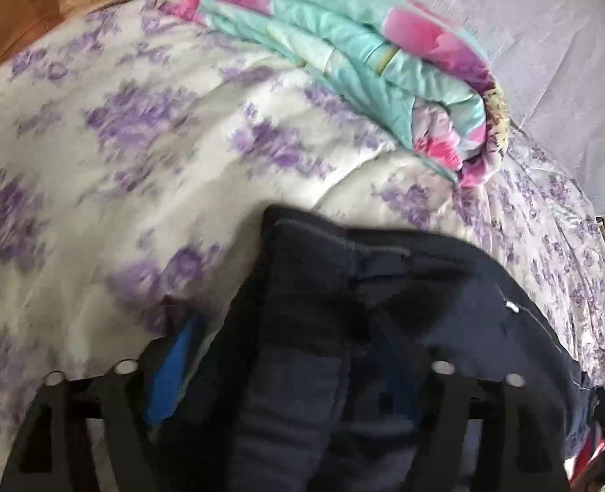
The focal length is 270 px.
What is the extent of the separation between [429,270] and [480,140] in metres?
0.133

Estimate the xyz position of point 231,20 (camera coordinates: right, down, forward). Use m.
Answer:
(-0.066, -0.226, 0.196)

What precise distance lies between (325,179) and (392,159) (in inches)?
2.95

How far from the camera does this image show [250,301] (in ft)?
0.342

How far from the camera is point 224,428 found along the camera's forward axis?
7.5 cm

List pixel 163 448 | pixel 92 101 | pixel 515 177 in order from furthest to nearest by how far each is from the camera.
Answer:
1. pixel 515 177
2. pixel 92 101
3. pixel 163 448

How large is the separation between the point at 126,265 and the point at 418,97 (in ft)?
0.749

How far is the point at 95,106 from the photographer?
0.374 feet

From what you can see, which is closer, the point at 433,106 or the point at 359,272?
the point at 359,272

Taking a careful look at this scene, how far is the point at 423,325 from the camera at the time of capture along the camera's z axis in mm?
124

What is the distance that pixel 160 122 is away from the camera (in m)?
0.127

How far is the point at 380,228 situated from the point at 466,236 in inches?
3.41

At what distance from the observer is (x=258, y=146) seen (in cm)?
14.6

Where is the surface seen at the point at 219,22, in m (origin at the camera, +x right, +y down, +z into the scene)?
(-0.080, -0.230, 0.199)

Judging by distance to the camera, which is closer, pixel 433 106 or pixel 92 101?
pixel 92 101

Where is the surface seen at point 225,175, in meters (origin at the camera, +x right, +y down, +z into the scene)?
(-0.038, -0.035, 0.129)

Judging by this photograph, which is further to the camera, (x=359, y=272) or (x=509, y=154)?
(x=509, y=154)

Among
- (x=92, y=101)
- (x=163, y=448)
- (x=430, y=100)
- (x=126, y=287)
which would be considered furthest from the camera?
(x=430, y=100)

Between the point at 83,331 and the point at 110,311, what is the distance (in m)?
0.015

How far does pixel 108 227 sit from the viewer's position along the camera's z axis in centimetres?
9.4

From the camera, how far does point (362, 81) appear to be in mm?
196

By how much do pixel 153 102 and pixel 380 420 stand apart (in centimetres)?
20.9

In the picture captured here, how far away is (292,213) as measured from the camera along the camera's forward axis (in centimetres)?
12.0
